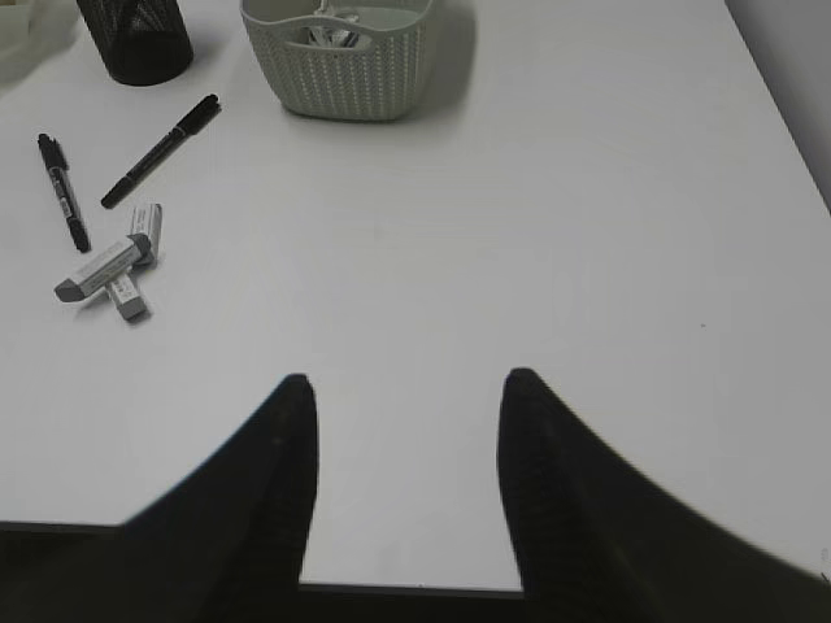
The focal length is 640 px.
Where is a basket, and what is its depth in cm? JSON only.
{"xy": [373, 81], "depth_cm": 49.0}
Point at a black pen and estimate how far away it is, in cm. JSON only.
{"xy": [205, 109], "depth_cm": 54.1}
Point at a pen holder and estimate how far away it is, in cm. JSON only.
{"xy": [139, 35], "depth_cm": 54.3}
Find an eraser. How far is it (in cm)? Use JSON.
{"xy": [122, 291], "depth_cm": 41.9}
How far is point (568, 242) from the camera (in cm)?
45.0
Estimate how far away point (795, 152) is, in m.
0.50
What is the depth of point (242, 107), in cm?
55.2
